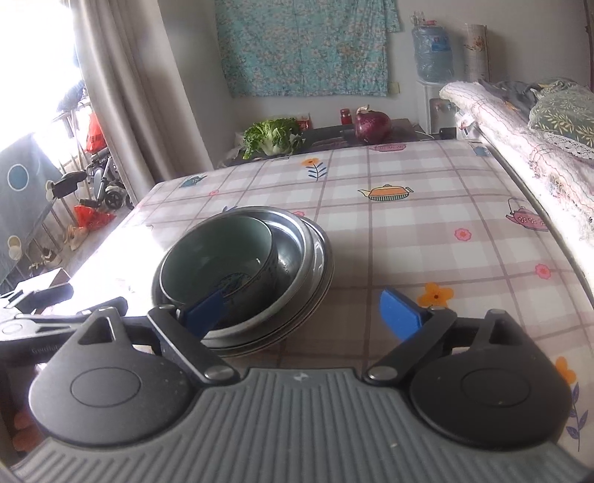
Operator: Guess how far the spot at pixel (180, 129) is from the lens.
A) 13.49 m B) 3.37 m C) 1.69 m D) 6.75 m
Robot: C
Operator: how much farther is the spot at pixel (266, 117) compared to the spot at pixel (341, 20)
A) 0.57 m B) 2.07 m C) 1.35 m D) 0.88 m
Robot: A
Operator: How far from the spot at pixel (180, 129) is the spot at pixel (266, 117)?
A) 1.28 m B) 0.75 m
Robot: B
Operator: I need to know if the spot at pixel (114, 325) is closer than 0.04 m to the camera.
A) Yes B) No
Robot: B
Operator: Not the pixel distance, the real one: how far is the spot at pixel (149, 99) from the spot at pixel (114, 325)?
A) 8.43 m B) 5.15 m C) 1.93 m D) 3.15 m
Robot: C
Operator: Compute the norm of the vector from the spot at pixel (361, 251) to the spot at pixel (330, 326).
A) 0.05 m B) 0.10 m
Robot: B
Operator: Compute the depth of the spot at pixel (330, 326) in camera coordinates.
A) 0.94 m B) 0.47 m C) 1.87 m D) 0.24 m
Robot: D
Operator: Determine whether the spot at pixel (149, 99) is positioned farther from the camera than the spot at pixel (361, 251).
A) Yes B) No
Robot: A
